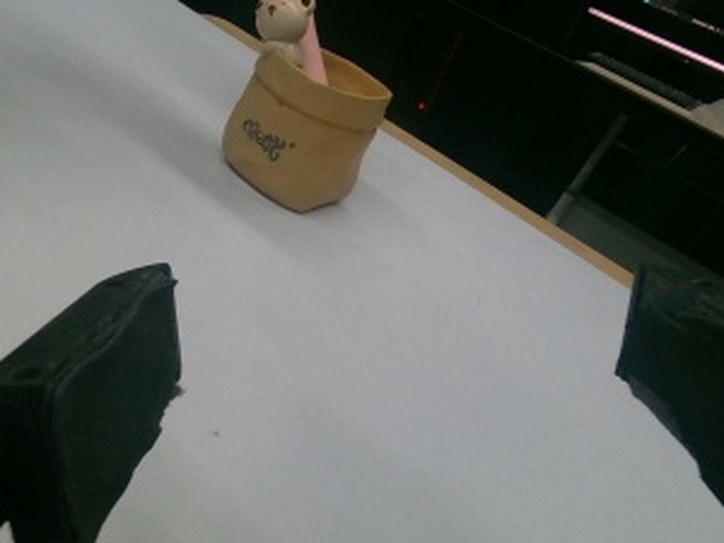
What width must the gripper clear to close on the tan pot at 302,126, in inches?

3.0 in

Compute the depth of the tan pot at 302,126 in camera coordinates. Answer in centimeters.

28.1 cm

